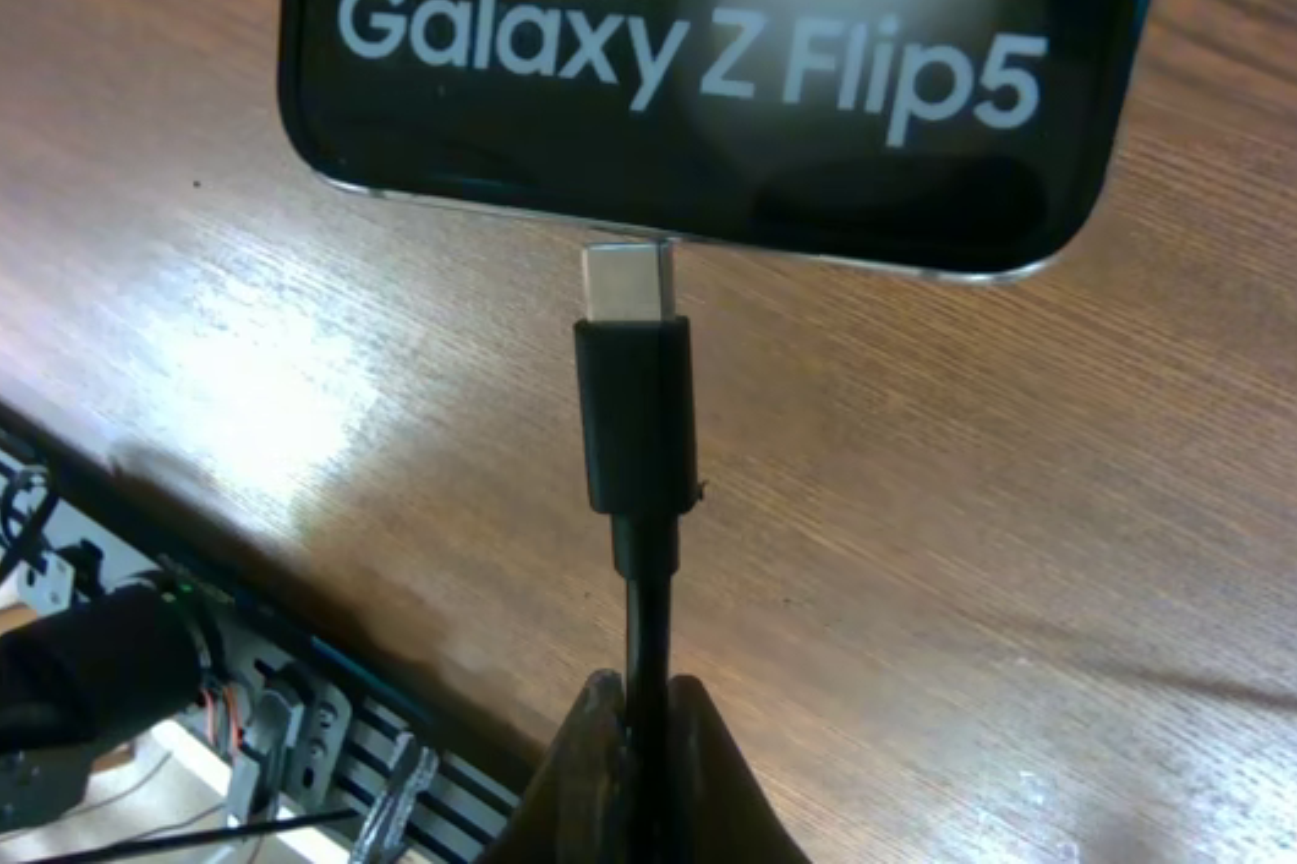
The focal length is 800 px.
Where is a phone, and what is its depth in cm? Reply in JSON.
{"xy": [855, 121], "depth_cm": 6.2}
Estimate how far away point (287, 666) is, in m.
0.339
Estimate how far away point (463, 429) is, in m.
0.326
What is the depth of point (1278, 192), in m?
0.222
